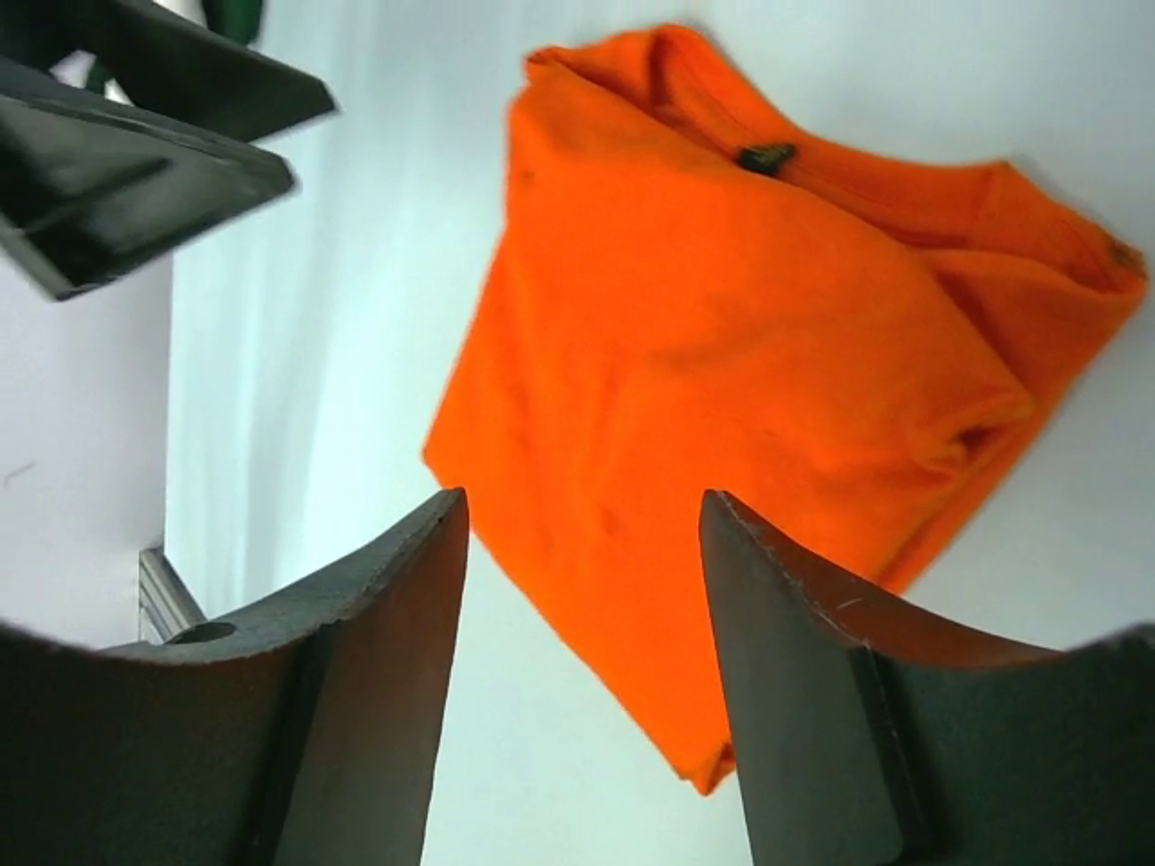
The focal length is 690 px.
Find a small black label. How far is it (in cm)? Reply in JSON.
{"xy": [767, 157], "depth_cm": 24.0}
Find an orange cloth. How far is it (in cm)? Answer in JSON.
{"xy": [840, 341], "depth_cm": 21.9}
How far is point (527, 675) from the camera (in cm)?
37.8
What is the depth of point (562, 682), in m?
0.358
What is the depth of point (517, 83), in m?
0.364
